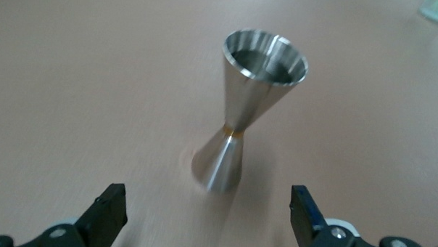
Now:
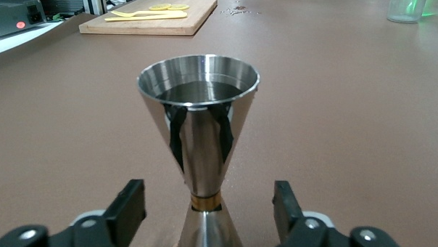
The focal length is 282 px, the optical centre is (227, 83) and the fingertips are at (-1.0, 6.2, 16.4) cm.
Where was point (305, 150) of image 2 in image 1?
[304, 111]
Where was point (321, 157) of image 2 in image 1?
[314, 121]
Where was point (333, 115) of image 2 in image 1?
[335, 89]
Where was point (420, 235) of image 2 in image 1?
[363, 197]
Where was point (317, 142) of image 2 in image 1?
[315, 108]
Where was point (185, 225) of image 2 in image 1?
[210, 141]
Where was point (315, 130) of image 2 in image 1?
[317, 98]
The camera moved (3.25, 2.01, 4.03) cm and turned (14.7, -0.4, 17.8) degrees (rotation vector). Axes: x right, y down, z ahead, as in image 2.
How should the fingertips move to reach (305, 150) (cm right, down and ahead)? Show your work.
In image 1: (304, 111)
Lens distortion: small
Without the rotation = (304, 111) rotated by (-14.7, 0.4, -17.8) degrees = (327, 159)
Parallax in x = 327 - 305 = 22 px
Pixels from centre = 327 - 227 = 100 px
Depth = (focal length * move right - pixels from centre * move ahead) / parallax = (282 * 3.25 - 100 * 4.03) / 22 = (916.5 - 403) / 22 = 513.5 / 22 = 23.3 cm
Right of the camera = (x - centre x) * depth / focal length = (305 - 227) * 23.3 / 282 = 6.4 cm
Down from the camera = (y - centre y) * depth / focal length = (150 - 83) * 23.3 / 282 = 5.5 cm
Offset = (right, down, depth) - fingertips = (6.4, 5.5, 23.3) - (-1.0, 6.2, 16.4) = (7.4, -0.7, 6.9) cm
Between the fingers? no
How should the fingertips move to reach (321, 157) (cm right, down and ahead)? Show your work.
In image 1: (314, 121)
Lens distortion: small
Without the rotation = (314, 121) rotated by (-14.7, 0.4, -17.8) degrees = (341, 166)
Parallax in x = 341 - 321 = 20 px
Pixels from centre = 341 - 227 = 114 px
Depth = (focal length * move right - pixels from centre * move ahead) / parallax = (282 * 3.25 - 114 * 4.03) / 20 = (916.5 - 459.42) / 20 = 457.08 / 20 = 22.9 cm
Right of the camera = (x - centre x) * depth / focal length = (321 - 227) * 22.9 / 282 = 7.6 cm
Down from the camera = (y - centre y) * depth / focal length = (157 - 83) * 22.9 / 282 = 6.0 cm
Offset = (right, down, depth) - fingertips = (7.6, 6.0, 22.9) - (-1.0, 6.2, 16.4) = (8.6, -0.2, 6.5) cm
Between the fingers? no
